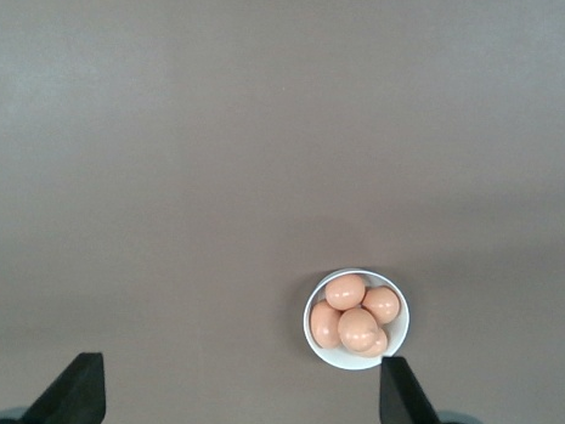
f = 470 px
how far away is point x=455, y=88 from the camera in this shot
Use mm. The camera is 523 millimetres from point x=455, y=88.
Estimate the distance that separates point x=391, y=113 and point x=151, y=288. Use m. About 0.351 metres, straight-line.
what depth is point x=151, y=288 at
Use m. 0.571 metres, roughly.
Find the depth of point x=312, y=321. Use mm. About 543 millimetres from the camera.
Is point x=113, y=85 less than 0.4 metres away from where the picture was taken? no
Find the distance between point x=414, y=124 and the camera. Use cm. About 53.1 centimetres.
